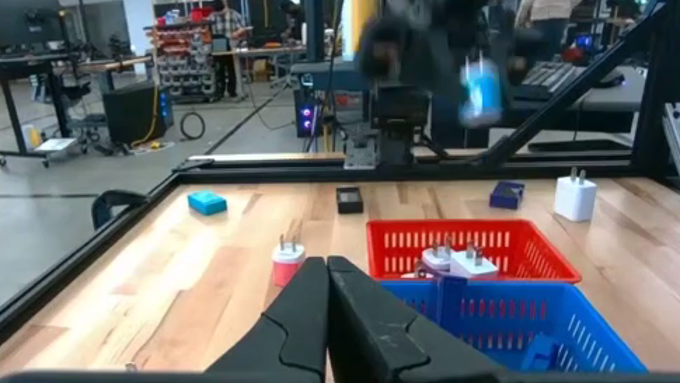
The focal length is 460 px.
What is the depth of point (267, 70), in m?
4.941
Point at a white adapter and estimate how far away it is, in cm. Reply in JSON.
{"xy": [575, 191], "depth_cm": 53.5}
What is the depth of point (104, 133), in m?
4.132
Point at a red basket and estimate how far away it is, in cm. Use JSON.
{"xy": [527, 260], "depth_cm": 40.9}
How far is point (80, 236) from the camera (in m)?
2.559
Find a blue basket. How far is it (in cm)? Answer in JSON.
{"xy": [494, 314], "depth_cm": 33.2}
